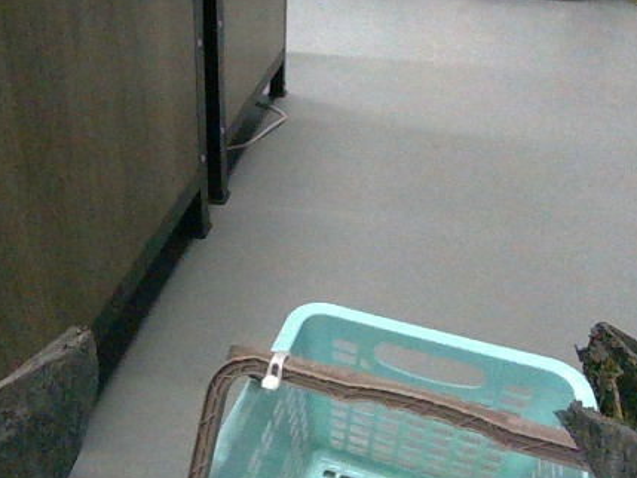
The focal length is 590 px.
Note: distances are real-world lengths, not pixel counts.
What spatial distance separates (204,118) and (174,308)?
1.114 feet

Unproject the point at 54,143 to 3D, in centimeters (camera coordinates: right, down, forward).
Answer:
(-24.6, -8.9, 53.4)

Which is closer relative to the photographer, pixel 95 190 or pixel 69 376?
pixel 69 376

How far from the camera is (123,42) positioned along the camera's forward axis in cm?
65.8

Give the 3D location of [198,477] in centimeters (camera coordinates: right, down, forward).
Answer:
(-8.1, 16.0, 39.7)

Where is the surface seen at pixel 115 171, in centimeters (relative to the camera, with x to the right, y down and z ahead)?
(-23.8, -7.9, 67.8)

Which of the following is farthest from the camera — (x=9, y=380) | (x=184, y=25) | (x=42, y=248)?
(x=184, y=25)

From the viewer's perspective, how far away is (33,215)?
0.51 m

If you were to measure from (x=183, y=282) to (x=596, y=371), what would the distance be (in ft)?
2.79

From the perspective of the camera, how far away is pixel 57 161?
54.4 cm

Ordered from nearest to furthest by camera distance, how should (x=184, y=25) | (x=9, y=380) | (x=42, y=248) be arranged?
(x=9, y=380), (x=42, y=248), (x=184, y=25)

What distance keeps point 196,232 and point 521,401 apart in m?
0.63

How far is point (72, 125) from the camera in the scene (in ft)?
1.85

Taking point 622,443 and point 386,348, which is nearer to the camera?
point 622,443

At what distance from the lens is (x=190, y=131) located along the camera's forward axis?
939 millimetres

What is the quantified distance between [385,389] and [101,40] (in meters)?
0.47

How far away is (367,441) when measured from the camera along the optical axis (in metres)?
0.64

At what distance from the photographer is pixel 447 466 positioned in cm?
62.5

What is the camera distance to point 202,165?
40.17 inches

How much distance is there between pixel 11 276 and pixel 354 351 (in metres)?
0.33

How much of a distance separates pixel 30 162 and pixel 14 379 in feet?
1.58

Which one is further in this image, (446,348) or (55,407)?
(446,348)

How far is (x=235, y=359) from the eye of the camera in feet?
1.27
